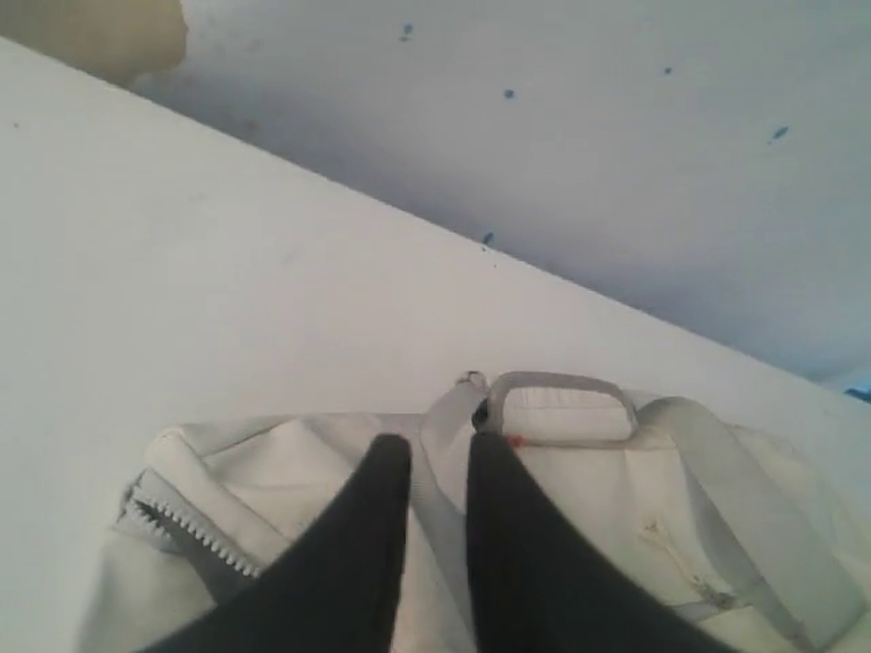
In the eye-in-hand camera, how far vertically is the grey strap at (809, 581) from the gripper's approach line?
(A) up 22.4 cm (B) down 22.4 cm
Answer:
B
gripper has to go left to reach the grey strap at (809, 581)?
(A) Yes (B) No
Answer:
B
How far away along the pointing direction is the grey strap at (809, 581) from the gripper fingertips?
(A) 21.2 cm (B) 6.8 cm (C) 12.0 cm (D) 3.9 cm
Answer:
A
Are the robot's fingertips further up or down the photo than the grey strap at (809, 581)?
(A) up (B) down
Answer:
A
